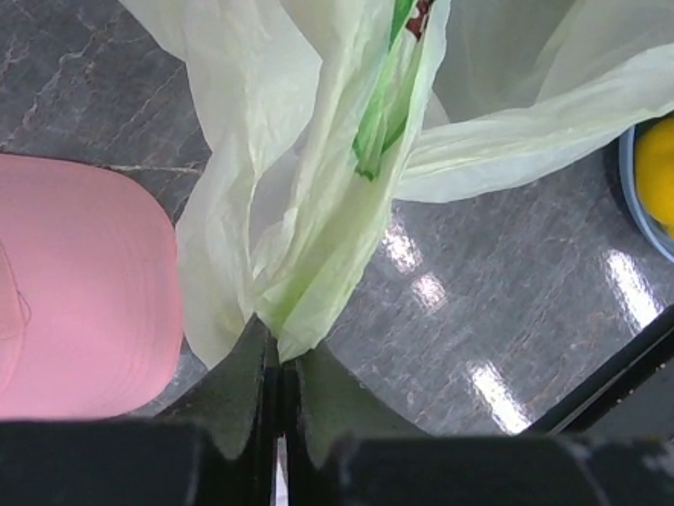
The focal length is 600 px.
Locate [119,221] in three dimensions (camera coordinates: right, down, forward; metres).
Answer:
(-0.109, -0.016, 0.293)

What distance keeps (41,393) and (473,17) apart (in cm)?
31.0

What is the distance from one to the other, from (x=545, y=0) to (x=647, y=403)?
12.50 inches

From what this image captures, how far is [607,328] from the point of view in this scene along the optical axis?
453 millimetres

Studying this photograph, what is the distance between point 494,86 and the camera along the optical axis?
0.35 m

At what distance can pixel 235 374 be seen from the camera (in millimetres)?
98

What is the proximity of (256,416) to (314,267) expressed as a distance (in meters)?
0.04

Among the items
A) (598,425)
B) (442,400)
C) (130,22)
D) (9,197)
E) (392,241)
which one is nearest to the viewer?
(9,197)

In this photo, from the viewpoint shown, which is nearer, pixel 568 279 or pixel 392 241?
pixel 392 241

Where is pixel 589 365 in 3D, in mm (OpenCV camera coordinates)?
(185, 82, 456)

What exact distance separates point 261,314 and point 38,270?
194 mm

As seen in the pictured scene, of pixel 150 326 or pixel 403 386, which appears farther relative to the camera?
pixel 403 386

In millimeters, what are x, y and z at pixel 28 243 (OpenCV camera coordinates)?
(-147, -5, 272)

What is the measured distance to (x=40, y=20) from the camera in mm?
287

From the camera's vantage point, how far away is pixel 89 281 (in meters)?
0.28

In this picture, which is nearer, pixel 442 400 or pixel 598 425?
pixel 442 400

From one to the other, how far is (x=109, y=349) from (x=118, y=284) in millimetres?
35

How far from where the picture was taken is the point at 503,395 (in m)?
0.44

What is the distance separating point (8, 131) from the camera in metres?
0.29

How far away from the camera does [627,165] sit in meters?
0.39

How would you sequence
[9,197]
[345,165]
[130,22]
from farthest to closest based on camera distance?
1. [130,22]
2. [9,197]
3. [345,165]

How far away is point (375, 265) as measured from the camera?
37.9 cm

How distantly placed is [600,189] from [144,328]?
31.7cm
